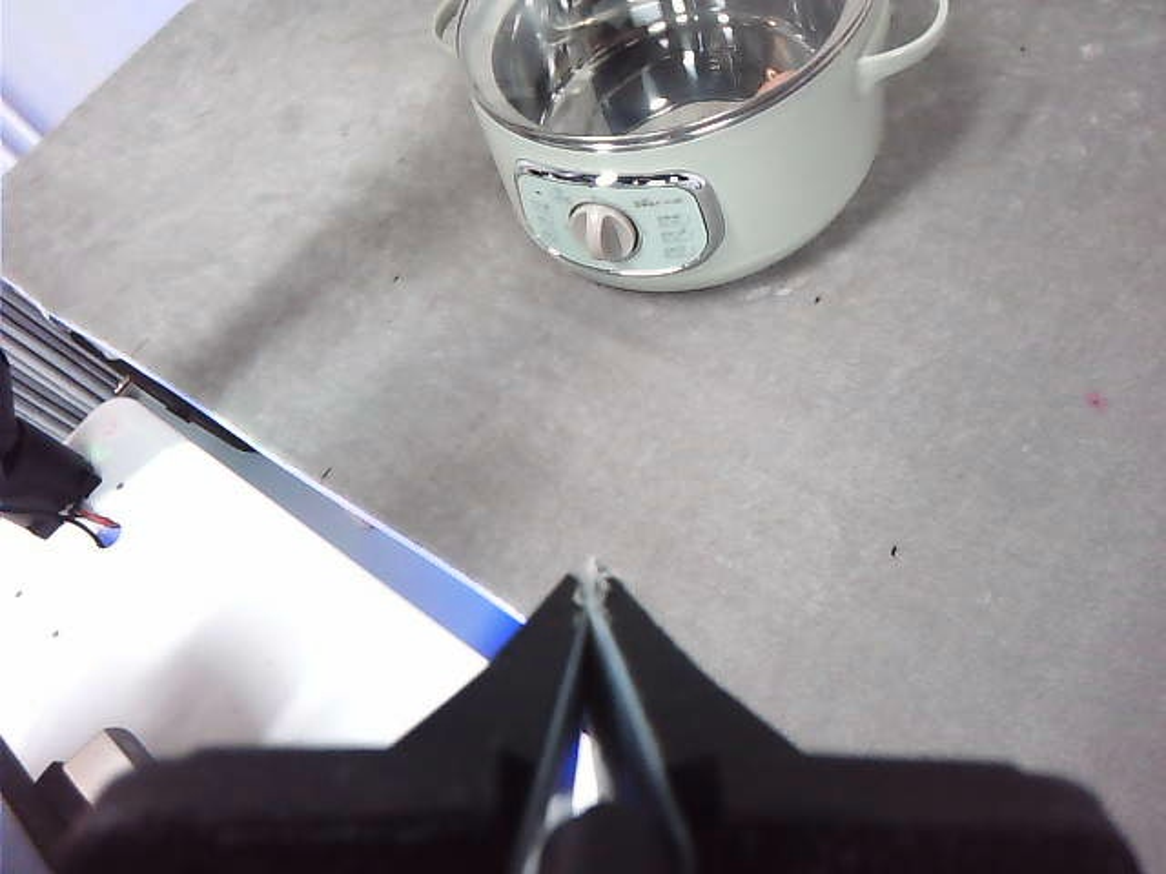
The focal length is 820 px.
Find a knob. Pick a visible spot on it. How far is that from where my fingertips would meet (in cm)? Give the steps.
Where the fingertips would meet: pixel (596, 593), depth ≈ 13.4 cm
Knob: pixel (609, 235), depth ≈ 44.6 cm
Forward = object depth − fingertip depth = 44.6 − 13.4 = 31.2 cm
Right of the fingertips ≈ 0.7 cm
Down from the fingertips ≈ -13.4 cm
Total distance = √(forward² + right² + down²) = √(31.2² + 0.7² + (-13.4)²) = 34.0 cm
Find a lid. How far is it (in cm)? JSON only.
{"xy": [585, 73], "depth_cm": 53.1}
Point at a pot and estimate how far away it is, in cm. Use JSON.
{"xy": [678, 141], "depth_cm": 40.3}
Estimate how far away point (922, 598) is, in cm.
39.9
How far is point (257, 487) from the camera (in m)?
0.536
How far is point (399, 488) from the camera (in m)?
0.504
